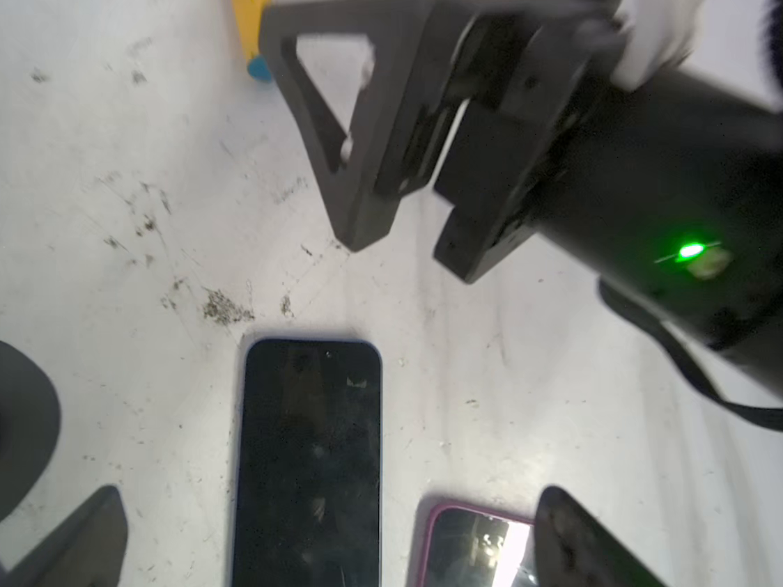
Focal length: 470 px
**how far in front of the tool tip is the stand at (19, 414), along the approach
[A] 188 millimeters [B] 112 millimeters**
B

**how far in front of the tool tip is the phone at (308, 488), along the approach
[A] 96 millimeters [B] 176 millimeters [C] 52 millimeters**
A

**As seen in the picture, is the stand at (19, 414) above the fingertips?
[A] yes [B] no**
A

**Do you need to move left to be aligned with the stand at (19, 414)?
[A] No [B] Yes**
B

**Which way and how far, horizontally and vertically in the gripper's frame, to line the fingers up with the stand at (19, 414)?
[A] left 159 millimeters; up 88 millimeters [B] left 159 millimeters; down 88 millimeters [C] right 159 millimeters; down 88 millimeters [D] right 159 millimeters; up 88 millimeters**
B

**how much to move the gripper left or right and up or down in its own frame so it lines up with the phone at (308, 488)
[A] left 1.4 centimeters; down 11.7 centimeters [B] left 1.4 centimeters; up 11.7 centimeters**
A

